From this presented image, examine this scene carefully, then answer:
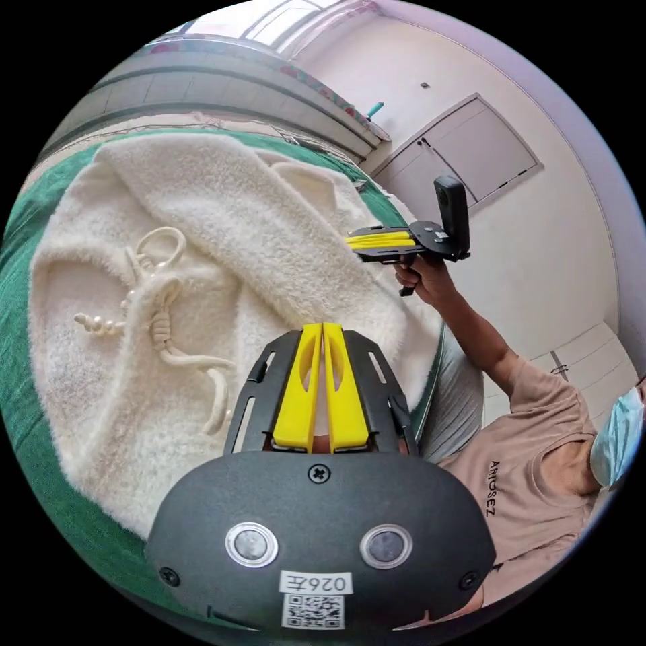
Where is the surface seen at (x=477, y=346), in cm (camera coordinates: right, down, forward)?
(35.0, 3.8, 35.5)

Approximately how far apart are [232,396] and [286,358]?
0.260 feet

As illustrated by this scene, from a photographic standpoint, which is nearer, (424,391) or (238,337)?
(238,337)

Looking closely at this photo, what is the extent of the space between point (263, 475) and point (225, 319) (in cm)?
14.5

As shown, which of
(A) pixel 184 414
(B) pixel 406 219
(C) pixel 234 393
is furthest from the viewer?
(B) pixel 406 219

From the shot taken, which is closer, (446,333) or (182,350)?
(182,350)

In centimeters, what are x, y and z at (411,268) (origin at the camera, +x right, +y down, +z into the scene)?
(13.2, -9.5, 26.8)

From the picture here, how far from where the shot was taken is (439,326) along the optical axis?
42.3 cm

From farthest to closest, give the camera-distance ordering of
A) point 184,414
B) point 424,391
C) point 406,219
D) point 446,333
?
point 406,219, point 446,333, point 424,391, point 184,414

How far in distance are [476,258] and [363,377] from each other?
2.54 meters

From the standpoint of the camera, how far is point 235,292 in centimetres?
17.0

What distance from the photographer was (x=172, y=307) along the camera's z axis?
0.12m

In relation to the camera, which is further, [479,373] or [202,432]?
[479,373]

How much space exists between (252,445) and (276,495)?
2.3cm

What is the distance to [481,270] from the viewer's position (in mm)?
1738

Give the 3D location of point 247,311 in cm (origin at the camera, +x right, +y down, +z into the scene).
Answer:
(-7.7, -1.7, 17.5)

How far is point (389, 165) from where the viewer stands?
1.71 m

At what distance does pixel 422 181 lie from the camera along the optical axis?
1633 millimetres

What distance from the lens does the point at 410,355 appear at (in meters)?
0.32

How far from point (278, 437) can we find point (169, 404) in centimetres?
10.2

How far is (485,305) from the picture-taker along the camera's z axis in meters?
1.88

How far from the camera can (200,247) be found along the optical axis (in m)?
0.15

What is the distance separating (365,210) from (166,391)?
19.95 inches
